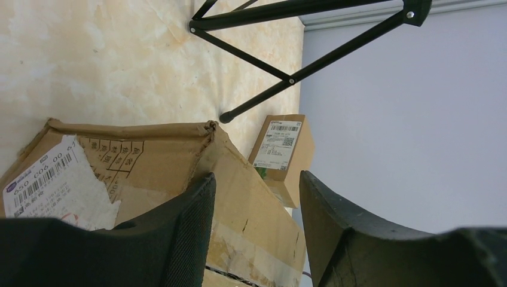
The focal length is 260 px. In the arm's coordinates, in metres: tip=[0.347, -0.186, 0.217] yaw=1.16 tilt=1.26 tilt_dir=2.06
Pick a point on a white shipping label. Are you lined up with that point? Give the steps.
White shipping label: at (51, 182)
Where the gripper would land if lowered vertically: (226, 174)
Offset right in the image ~ -0.042 m
Offset up in the image ~ -0.009 m
Image right, in the arm's axes = (cos(yaw), sin(yaw)) = (cos(1.16), sin(1.16)) = (0.399, 0.917)
Image up, in the arm's axes = (-sin(yaw), cos(yaw)) = (-0.917, 0.399)
Move = offset right * image right + offset up * image up = -0.042 * (0.399, 0.917) + (-0.009) * (-0.917, 0.399) = (-0.009, -0.042) m
Goal = tip + move = (0.347, -0.186) + (-0.009, -0.042) = (0.338, -0.228) m
Distance to move = sqrt((-0.009)**2 + (-0.042)**2) = 0.043 m
Lined up (within 0.02 m)? 0.043 >= 0.02, so no
